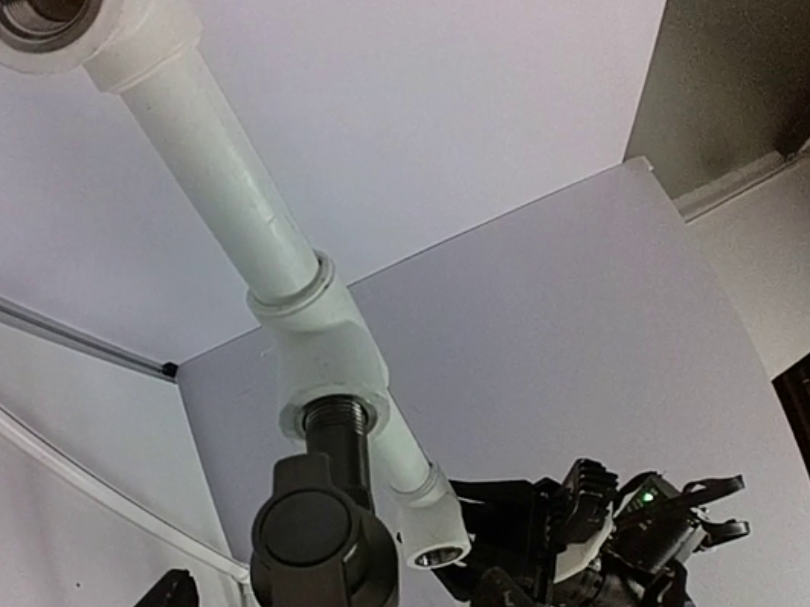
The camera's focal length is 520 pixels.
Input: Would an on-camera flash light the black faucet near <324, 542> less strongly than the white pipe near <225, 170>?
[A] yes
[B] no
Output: B
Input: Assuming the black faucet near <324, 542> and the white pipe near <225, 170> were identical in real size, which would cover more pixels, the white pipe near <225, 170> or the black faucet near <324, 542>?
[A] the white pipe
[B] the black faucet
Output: B
